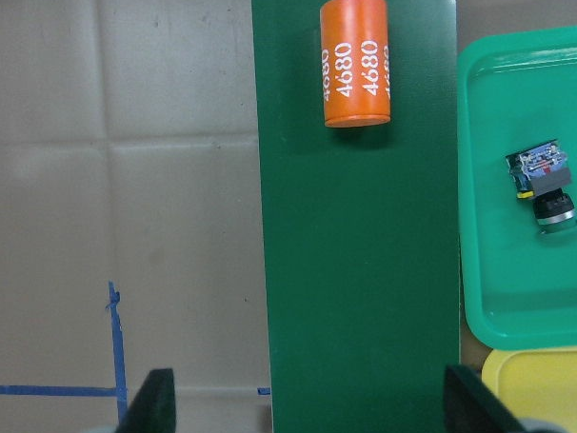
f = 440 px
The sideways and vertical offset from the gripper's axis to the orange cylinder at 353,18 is 3.9 centimeters to the right and 17.7 centimeters up.
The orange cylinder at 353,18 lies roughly 23.1 centimeters from the fingertips.
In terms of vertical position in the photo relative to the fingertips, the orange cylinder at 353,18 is further up.
